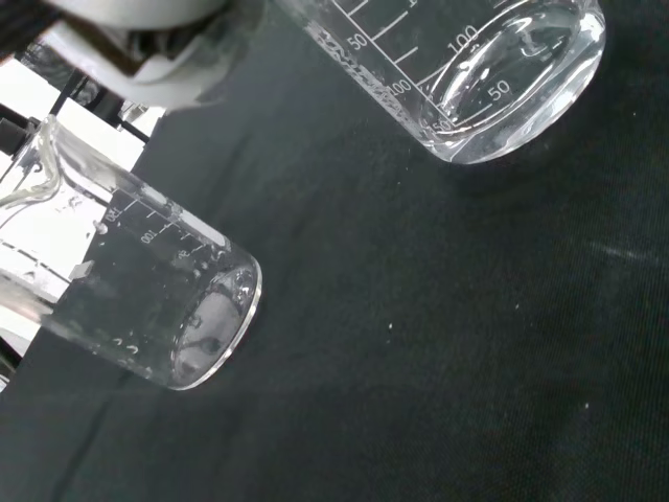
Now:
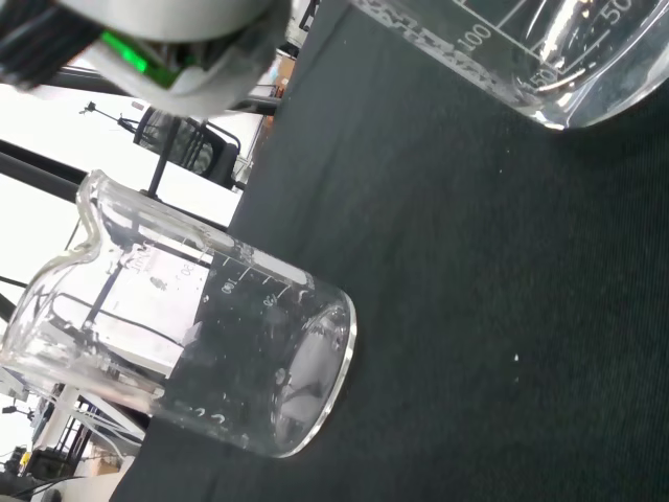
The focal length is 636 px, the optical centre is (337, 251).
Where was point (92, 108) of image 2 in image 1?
out of view
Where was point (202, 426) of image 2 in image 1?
[115, 354]
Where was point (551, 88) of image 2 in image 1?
[446, 133]
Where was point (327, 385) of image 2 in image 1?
[230, 333]
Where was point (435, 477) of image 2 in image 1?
[316, 407]
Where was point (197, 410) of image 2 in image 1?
[115, 340]
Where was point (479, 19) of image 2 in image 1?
[404, 76]
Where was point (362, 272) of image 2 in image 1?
[270, 243]
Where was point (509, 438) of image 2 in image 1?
[377, 381]
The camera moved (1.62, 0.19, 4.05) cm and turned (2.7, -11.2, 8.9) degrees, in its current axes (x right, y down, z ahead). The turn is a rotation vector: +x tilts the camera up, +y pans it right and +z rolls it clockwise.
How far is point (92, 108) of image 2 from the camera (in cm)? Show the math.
In image 1: out of view, so can't triangulate
Depth ≈ 420.1 cm
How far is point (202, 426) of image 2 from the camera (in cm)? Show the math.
In image 1: (115, 354)
Lens distortion: small
Corrected for the turn = (115, 354) rotated by (-2.7, 11.2, -8.9) degrees = (265, 402)
Shift in x = 265 − 202 = 63 px
Pixels from centre = 265 − 337 = -72 px
Depth = (focal length × move right − pixels from centre × move ahead) / shift = (636 × 1.62 − (-72) × 4.05) / 63 = (1030.32 − (-291.6)) / 63 = 1321.92 / 63 = 21.0 cm
